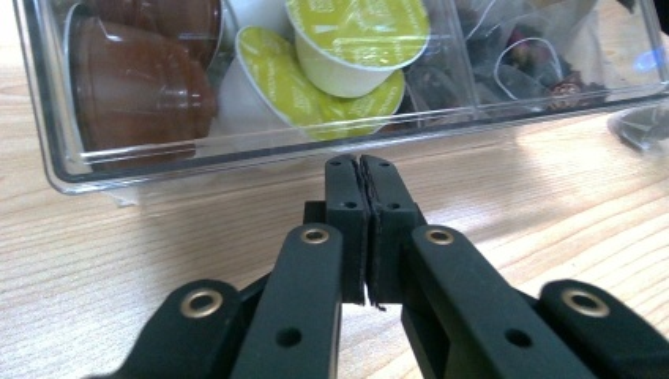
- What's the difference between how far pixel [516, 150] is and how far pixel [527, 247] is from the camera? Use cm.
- 4.6 centimetres
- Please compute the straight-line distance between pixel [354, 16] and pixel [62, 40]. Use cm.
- 8.5 centimetres
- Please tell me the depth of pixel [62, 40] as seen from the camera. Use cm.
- 8.5 centimetres
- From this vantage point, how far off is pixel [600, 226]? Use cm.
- 22.1 centimetres
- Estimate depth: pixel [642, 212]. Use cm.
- 23.7 centimetres
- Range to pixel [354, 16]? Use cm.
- 11.8 centimetres
